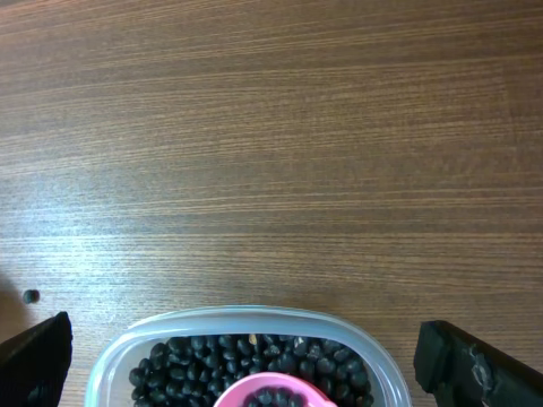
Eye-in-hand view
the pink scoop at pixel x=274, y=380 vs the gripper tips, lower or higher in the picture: lower
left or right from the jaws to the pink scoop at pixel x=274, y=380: right
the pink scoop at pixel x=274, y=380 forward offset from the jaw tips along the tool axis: 0.07 metres
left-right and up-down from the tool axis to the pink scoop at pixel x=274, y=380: 0.01 metres right, then 0.10 metres down
